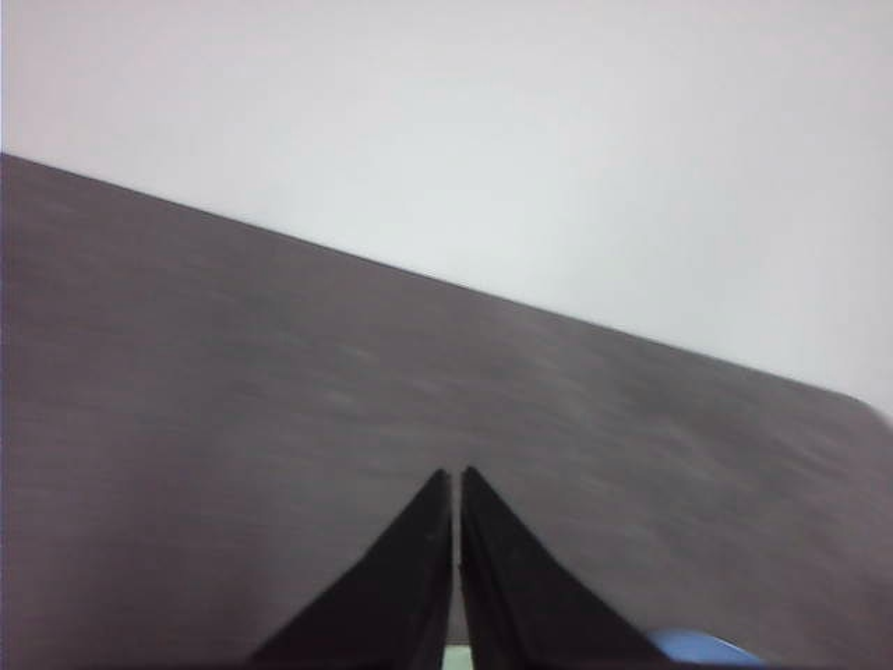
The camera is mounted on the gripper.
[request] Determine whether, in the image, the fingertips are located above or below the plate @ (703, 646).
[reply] In the image, the fingertips are above the plate @ (703, 646).
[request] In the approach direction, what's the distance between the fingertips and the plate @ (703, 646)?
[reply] Estimated 25.7 cm.
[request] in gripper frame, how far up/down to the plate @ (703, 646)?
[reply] It's 31.1 cm down.
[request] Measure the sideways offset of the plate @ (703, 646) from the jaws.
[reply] Approximately 18.2 cm to the right.
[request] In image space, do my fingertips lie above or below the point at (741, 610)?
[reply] In the photo, the fingertips are above the point at (741, 610).
